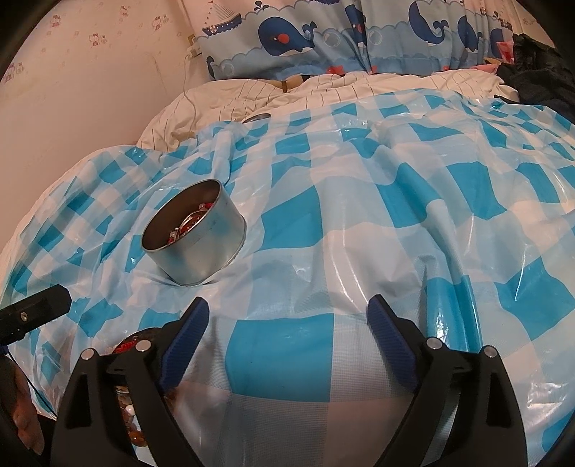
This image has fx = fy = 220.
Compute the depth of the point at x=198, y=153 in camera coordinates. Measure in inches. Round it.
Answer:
Roughly 18 inches.
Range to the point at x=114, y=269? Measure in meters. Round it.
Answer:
Approximately 0.23 meters.
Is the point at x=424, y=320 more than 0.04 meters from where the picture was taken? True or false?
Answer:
True.
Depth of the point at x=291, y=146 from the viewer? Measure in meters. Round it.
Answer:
Around 0.34 meters.
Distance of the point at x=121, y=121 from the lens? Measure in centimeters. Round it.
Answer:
Estimated at 70 centimeters.
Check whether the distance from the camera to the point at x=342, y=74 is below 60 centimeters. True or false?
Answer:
False.
